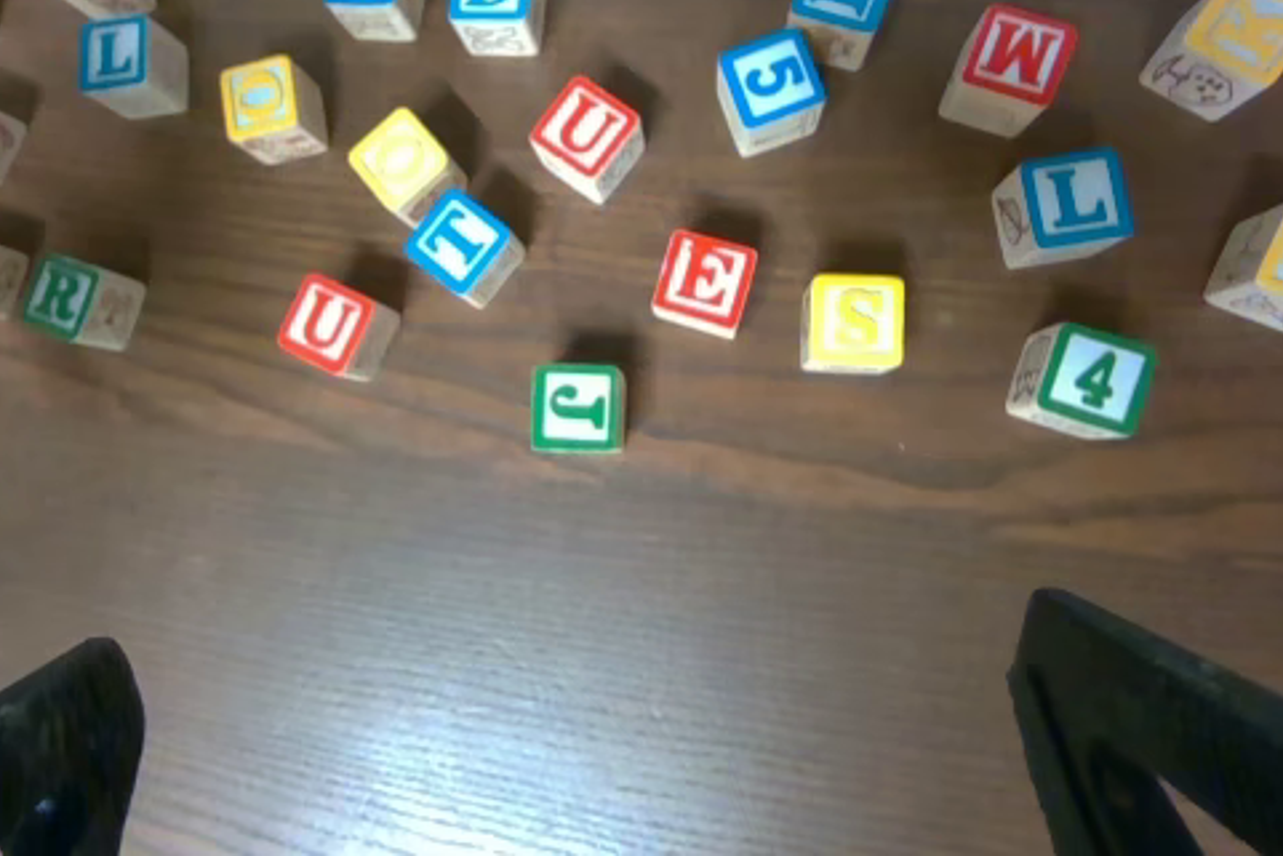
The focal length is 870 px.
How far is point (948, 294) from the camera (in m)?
0.313
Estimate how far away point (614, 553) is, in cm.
32.5
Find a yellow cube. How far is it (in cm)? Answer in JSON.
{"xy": [857, 305], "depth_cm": 28.9}
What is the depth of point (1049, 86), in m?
0.285
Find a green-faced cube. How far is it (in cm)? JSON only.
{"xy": [577, 390], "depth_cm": 30.3}
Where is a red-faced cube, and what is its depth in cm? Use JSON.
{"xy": [708, 265], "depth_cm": 29.9}
